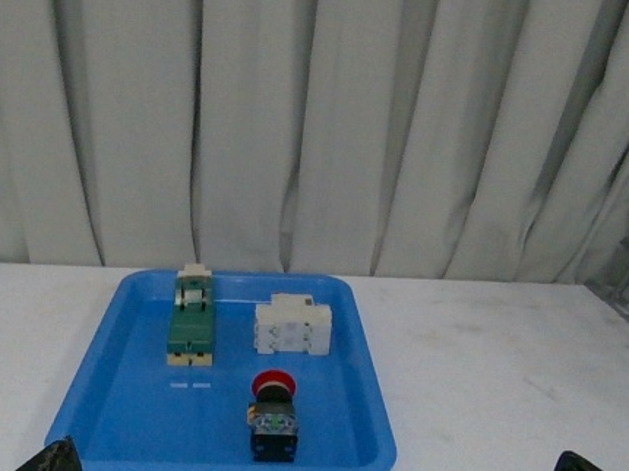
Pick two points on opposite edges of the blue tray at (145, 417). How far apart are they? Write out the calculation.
True size ≈ 26.1 cm
Opposite edges: (77, 373), (376, 381)
Size in pixels = √((376 - 77)² + (381 - 373)²) = 299 px
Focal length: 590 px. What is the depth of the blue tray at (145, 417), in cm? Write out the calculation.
Distance = focal length × true size / size in pixels = 590 × 26.1 / 299 = 51.5 cm
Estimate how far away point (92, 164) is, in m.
0.679
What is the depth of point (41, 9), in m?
0.582
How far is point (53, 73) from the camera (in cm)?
61.7
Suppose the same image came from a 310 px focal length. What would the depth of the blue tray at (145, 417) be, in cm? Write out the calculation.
Distance = focal length × true size / size in pixels = 310 × 26.1 / 299 = 27.1 cm
